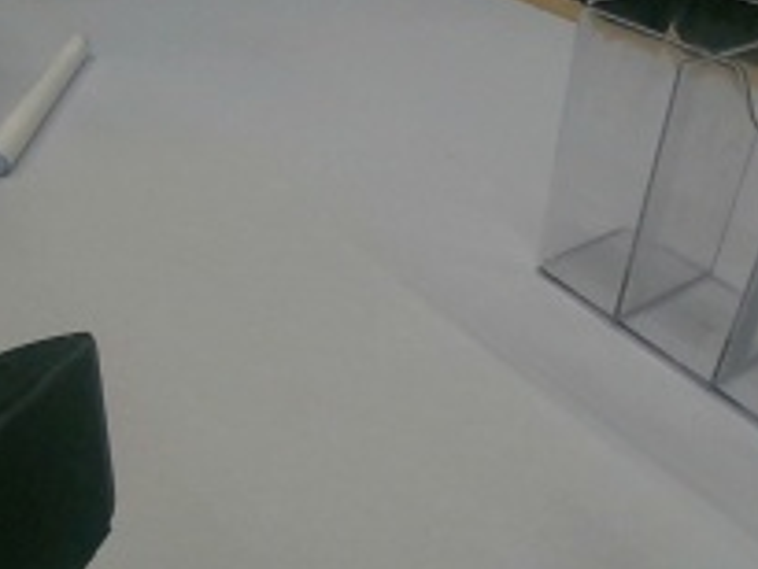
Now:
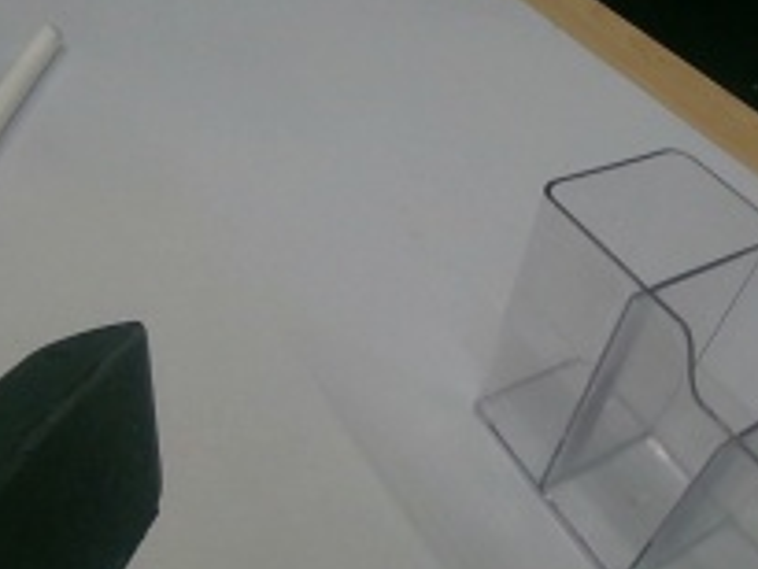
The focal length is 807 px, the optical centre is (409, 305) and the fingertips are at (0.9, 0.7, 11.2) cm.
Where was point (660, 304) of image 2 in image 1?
[712, 61]
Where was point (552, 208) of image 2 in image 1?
[590, 20]
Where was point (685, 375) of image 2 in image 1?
[747, 120]
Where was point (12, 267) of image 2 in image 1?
[76, 207]
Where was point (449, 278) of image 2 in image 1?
[487, 187]
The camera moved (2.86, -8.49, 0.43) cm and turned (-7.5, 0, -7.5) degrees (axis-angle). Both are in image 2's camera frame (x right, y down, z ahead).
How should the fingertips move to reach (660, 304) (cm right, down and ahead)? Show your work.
Same point in image 1: (712, 61)
Lens distortion: small
With the camera's turn undone = (712, 61) rotated by (7.5, 0, 7.5) degrees = (764, -15)
Parallax in y = -15 − 304 = -319 px
Pixels from centre = -15 − 305 = -320 px
Depth = (focal length × move down − pixels from centre × move ahead) ÷ parallax = (807 × (-8.49) − (-320) × 0.43) ÷ (-319) = (-6851.43 − (-137.6)) ÷ (-319) = -6713.83 ÷ (-319) = 21.0 cm
Right of the camera = (x − centre x) × depth ÷ focal length = (660 − 409) × 21.0 ÷ 807 = 6.5 cm
Down from the camera = (y − centre y) × depth ÷ focal length = (304 − 305) × 21.0 ÷ 807 = 0.0 cm
From the fingertips = (right, down, depth) − fingertips = (6.5, 0.0, 21.0) − (0.9, 0.7, 11.2) = (5.6, -0.7, 9.8) cm
Would closing now pinch that exact spot? no
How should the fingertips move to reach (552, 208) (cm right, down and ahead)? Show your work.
Same point in image 1: (590, 20)
Lens distortion: small
With the camera's turn undone = (590, 20) rotated by (7.5, 0, 7.5) degrees = (645, -77)
Parallax in y = -77 − 208 = -285 px
Pixels from centre = -77 − 305 = -382 px
Depth = (focal length × move down − pixels from centre × move ahead) ÷ parallax = (807 × (-8.49) − (-382) × 0.43) ÷ (-285) = (-6851.43 − (-164.26)) ÷ (-285) = -6687.17 ÷ (-285) = 23.5 cm
Right of the camera = (x − centre x) × depth ÷ focal length = (552 − 409) × 23.5 ÷ 807 = 4.2 cm
Down from the camera = (y − centre y) × depth ÷ focal length = (208 − 305) × 23.5 ÷ 807 = -2.8 cm
From the fingertips = (right, down, depth) − fingertips = (4.2, -2.8, 23.5) − (0.9, 0.7, 11.2) = (3.3, -3.5, 12.3) cm
Would closing now pinch that exact spot? no
